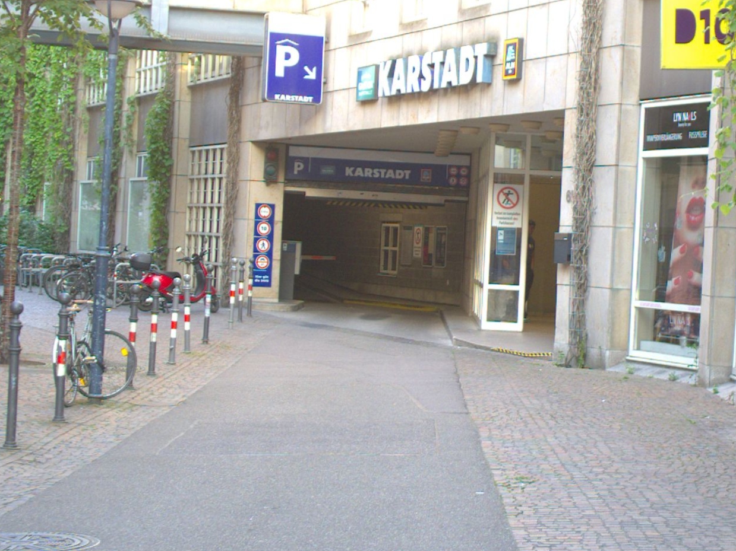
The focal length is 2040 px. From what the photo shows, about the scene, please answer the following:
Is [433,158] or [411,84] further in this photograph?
[433,158]

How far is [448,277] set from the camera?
43654 millimetres

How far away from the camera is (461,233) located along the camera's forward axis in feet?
141

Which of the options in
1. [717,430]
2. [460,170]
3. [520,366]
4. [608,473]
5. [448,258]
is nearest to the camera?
[608,473]

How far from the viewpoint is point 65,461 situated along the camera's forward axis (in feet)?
46.9

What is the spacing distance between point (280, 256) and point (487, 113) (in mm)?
11035

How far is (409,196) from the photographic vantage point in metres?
39.6

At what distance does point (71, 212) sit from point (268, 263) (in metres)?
16.4

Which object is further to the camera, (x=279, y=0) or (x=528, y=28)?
(x=279, y=0)

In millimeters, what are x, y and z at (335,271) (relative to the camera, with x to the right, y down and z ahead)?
(-791, -101, 50602)

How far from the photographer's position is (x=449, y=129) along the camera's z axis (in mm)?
32230

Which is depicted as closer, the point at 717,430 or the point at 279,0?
the point at 717,430

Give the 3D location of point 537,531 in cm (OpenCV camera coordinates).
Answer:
(90, 135, 1082)

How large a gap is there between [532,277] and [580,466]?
21201mm

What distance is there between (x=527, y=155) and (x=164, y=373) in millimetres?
10385

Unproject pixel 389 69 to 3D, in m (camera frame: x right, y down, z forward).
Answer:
(0.35, -3.29, 32.68)

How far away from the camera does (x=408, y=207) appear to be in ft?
133

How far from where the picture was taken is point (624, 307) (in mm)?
24810

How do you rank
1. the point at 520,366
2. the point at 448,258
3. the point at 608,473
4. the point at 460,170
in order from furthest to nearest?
the point at 448,258 > the point at 460,170 > the point at 520,366 > the point at 608,473

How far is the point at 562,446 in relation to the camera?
15.4 m

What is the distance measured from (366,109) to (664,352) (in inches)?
429

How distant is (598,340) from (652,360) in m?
0.91

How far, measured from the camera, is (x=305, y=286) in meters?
42.3
